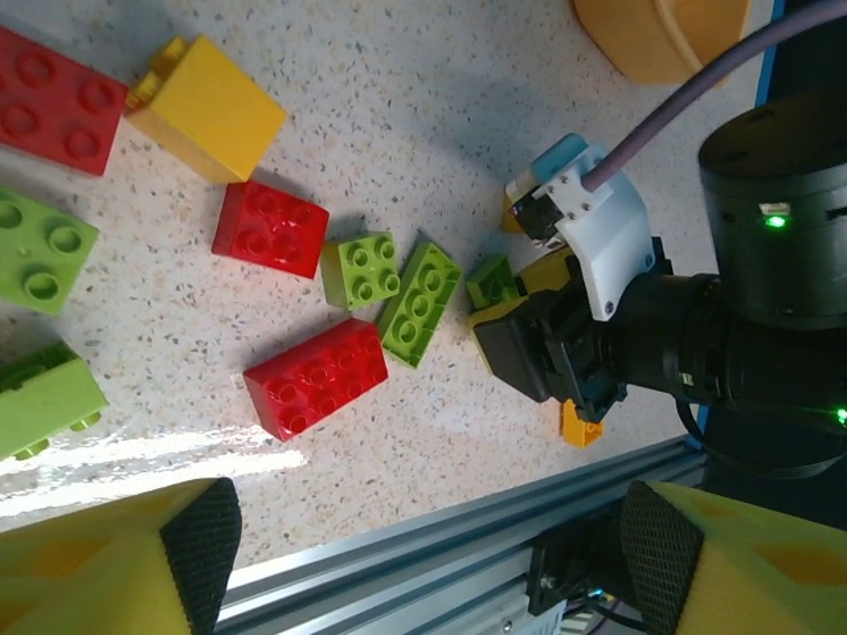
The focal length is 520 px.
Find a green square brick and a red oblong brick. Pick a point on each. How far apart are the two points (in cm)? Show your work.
Green square brick: at (364, 271), depth ≈ 24.3 cm
Red oblong brick: at (315, 376), depth ≈ 23.2 cm
Offset across the image ≈ 5.2 cm
Depth offset = 24.3 - 23.2 = 1.1 cm
Distance = √(offset across the image² + depth offset²) = √(5.2² + 1.1²) = 5.3 cm
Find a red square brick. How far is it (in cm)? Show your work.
Pixel: (270, 226)
Edges: (219, 213), (323, 241)
Span in pixels = √((323 - 219)² + (241 - 213)²) = 108 px
True span ≈ 4.4 cm
Distance = focal length × true span / span in pixels = 520 × 4.4 / 108 = 21.2 cm
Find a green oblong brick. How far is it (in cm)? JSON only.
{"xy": [424, 300], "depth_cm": 28.6}
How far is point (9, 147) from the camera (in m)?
0.164
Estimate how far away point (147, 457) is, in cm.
20.7
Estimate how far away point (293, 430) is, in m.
0.226
